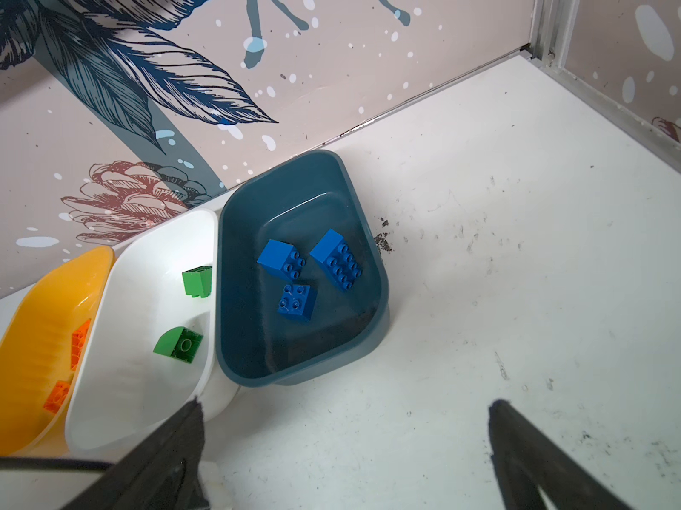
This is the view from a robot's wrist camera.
The small blue lego near 281,259 sits 247 mm from the gripper's fingertips.
